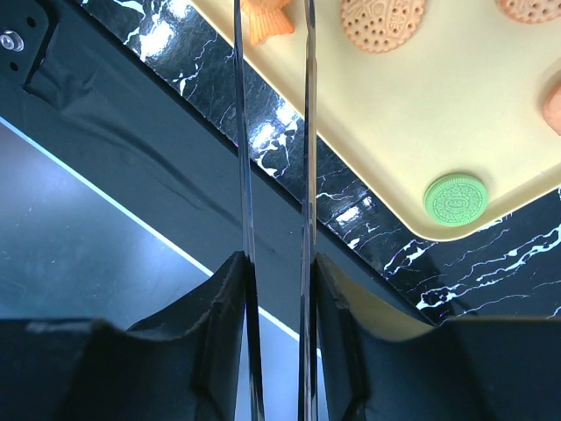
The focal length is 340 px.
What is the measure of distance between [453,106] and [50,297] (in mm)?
477

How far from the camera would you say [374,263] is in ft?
1.059

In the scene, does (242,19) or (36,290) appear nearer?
(242,19)

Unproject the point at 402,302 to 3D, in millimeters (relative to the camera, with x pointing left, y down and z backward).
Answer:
(-120, 89, -346)

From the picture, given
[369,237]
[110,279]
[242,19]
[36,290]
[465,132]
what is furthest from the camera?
[36,290]

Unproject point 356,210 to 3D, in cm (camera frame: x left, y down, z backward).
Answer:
(-6.1, -0.3, -29.2)

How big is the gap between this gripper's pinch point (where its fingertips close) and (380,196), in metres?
0.144

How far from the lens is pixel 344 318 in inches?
3.05

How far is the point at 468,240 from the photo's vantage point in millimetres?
294

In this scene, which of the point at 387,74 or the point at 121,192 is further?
the point at 121,192

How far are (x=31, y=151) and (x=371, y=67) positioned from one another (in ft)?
0.961

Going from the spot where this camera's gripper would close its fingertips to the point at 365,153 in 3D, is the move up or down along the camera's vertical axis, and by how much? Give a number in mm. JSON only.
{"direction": "up", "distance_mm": 65}

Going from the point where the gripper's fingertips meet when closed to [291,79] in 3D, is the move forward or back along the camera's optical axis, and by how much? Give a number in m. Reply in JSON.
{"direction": "forward", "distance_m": 0.085}

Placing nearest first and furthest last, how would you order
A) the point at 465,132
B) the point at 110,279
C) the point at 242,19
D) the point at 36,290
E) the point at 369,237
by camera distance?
the point at 242,19 < the point at 465,132 < the point at 369,237 < the point at 110,279 < the point at 36,290

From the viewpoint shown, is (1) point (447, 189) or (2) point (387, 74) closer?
(2) point (387, 74)

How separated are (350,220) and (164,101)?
178mm

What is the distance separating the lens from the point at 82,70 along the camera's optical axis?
252 millimetres

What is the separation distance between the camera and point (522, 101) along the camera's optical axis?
0.727ft

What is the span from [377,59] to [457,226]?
0.480ft

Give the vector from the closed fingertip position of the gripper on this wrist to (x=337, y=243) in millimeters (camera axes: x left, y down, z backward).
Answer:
(-51, 7, -165)

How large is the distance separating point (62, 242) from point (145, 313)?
12.3 cm

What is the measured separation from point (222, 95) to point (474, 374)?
251mm

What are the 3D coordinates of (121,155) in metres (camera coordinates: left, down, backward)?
(0.138, -0.050, -0.289)

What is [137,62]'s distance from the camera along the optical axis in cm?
24.5

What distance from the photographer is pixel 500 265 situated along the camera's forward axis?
0.996 ft

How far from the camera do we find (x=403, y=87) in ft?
0.746

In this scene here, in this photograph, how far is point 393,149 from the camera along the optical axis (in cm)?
25.3
